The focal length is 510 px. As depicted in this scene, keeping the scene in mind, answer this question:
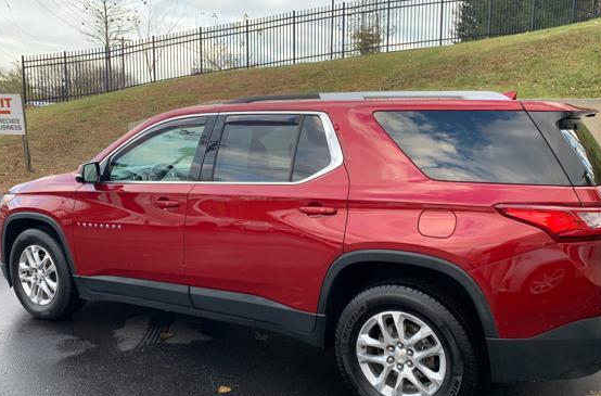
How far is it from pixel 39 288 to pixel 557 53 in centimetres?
1158

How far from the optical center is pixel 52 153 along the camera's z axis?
50.5ft

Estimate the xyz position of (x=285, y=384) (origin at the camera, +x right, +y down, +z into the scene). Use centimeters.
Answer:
(-9, 121, 331)

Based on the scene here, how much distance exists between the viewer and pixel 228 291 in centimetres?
335

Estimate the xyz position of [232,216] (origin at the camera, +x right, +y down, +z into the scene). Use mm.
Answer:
(-430, 118, 3265)

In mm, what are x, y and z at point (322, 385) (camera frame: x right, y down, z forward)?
(145, 1219, 3303)

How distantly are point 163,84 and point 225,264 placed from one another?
1728 centimetres

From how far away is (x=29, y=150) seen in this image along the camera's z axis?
51.0ft

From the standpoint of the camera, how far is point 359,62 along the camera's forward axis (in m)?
15.7

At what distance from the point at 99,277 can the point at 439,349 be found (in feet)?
8.74

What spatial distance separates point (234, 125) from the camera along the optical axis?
138 inches

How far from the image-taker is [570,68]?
10.6 meters

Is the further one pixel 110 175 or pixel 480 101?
pixel 110 175

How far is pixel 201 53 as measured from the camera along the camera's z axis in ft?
66.2

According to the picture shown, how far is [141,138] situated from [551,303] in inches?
118

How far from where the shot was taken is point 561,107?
2.61 meters

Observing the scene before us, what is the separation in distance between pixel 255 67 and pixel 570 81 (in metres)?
11.5

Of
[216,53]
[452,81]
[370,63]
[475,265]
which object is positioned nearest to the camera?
[475,265]

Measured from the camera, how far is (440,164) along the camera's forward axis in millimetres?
2754

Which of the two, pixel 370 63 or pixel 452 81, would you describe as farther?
pixel 370 63

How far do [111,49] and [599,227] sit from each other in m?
21.2

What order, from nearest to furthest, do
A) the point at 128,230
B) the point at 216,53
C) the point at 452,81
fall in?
the point at 128,230
the point at 452,81
the point at 216,53
